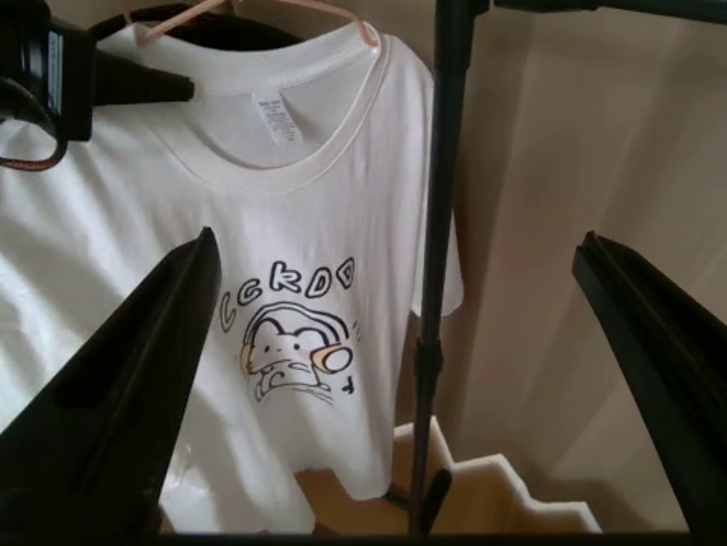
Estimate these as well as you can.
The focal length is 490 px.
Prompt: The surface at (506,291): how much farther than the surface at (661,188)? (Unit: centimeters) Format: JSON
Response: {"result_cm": 24.9}

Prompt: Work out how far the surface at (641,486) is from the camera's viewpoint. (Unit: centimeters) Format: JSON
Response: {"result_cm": 94.4}

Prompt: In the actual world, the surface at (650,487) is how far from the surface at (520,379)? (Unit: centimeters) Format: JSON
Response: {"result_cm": 33.8}

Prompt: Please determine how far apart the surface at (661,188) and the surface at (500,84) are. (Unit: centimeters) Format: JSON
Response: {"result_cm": 21.3}

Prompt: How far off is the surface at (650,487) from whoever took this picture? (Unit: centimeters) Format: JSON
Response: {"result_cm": 93.2}

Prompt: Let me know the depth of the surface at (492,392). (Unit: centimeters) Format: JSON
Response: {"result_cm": 100.2}

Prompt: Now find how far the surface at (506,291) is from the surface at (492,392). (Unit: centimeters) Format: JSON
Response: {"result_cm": 30.9}

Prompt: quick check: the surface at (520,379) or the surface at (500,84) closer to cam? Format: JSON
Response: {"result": "surface at (500,84)"}

